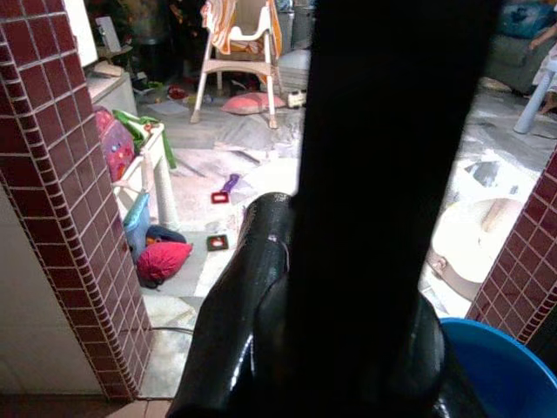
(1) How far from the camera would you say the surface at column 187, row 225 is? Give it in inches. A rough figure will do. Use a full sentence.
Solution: The surface at column 187, row 225 has a depth from the camera of 54in.
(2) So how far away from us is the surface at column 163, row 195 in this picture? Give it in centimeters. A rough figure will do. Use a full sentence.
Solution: Seen from the camera, the surface at column 163, row 195 lies at a depth of 123cm.
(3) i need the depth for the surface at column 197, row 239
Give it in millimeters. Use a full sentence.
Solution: From where the picture was taken, the surface at column 197, row 239 is about 1295mm away.
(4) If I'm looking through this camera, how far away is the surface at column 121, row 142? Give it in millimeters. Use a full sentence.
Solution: Looking through the camera, the surface at column 121, row 142 is about 893mm away.
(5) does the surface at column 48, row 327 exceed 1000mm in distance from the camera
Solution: nope
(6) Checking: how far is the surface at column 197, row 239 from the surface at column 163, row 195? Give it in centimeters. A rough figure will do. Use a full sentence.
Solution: The distance from the surface at column 197, row 239 to the surface at column 163, row 195 is 20cm.
